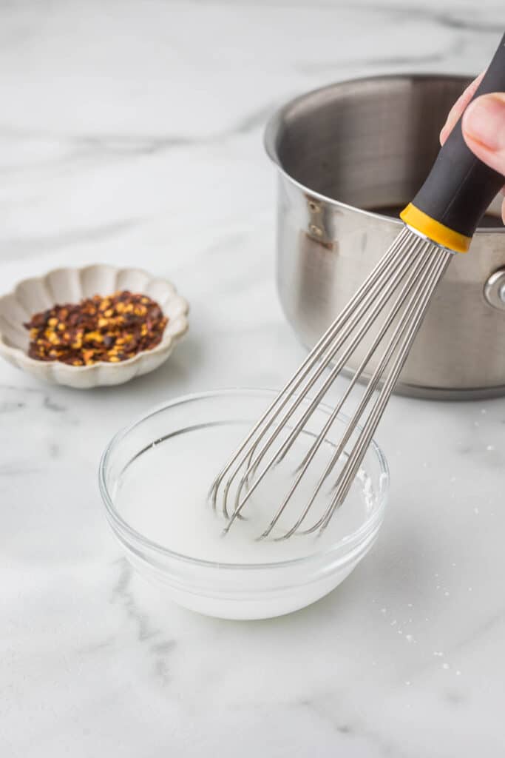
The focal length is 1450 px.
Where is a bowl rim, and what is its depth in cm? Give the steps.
Position in the image: (221, 566)
Edges: (98, 473), (382, 518)
Span in pixels = sqrt((382 - 98)**2 + (518 - 473)**2) = 288 px
Real span ~ 10.9 cm
Depth = focal length * real span / span in pixels = 1450 * 10.9 / 288 = 54.9 cm
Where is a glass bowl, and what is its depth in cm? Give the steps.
Position in the image: (197, 465)
Edges: (103, 453), (351, 569)
Span in pixels = sqrt((351 - 103)**2 + (569 - 453)**2) = 274 px
Real span ~ 10.9 cm
Depth = focal length * real span / span in pixels = 1450 * 10.9 / 274 = 57.7 cm
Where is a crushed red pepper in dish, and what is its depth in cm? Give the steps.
Position in the image: (97, 329)
Edges: (30, 340), (166, 318)
Span in pixels = sqrt((166 - 30)**2 + (340 - 318)**2) = 138 px
Real span ~ 7.0 cm
Depth = focal length * real span / span in pixels = 1450 * 7.0 / 138 = 73.6 cm
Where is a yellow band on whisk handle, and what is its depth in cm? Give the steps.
Position in the image: (435, 229)
Edges: (402, 211), (468, 248)
Span in pixels = sqrt((468 - 402)**2 + (248 - 211)**2) = 76 px
Real span ~ 2.7 cm
Depth = focal length * real span / span in pixels = 1450 * 2.7 / 76 = 51.5 cm
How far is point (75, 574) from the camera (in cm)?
59.9
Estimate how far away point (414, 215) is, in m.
0.529
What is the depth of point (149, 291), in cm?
77.7
